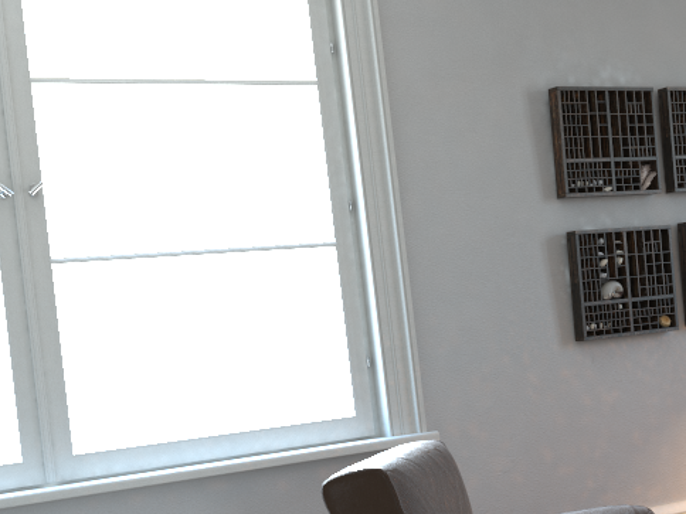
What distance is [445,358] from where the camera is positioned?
14.6 ft

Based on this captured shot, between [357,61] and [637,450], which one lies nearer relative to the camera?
[357,61]

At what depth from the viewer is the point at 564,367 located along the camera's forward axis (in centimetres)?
466

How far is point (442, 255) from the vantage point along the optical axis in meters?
4.49

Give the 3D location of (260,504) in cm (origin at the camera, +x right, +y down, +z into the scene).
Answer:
(-27, 81, 406)

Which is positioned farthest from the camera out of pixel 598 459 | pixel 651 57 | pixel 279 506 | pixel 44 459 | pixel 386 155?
pixel 651 57

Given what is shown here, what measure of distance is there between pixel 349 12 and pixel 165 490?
1.75 metres

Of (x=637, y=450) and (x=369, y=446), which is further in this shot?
(x=637, y=450)

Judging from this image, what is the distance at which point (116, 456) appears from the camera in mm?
3912

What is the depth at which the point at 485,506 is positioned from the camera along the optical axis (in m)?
4.43

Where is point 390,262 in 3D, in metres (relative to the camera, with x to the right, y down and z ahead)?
(0.17, 0.02, 4.36)

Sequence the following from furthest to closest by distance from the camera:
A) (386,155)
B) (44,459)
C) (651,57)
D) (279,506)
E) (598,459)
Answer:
(651,57) → (598,459) → (386,155) → (279,506) → (44,459)

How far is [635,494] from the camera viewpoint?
4.74 m

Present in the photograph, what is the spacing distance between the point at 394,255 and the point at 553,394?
831 millimetres

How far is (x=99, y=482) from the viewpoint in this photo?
3.78 metres

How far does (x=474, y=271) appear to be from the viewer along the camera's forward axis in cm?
454

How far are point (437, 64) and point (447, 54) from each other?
59 mm

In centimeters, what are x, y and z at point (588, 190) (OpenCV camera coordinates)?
(94, -25, 478)

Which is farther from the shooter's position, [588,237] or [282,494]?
[588,237]

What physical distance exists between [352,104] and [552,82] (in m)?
0.88

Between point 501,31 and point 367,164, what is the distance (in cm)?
80

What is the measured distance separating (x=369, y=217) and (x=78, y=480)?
4.31 feet

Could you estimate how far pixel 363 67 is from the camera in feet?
14.5
